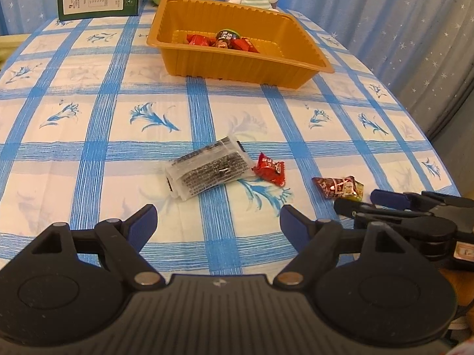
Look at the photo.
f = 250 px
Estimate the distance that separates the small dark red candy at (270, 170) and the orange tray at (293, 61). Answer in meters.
0.169 meters

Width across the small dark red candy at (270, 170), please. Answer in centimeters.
2.2 centimeters

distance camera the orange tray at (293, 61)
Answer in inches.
12.4 inches

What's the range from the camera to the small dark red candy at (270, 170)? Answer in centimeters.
24.3 centimeters

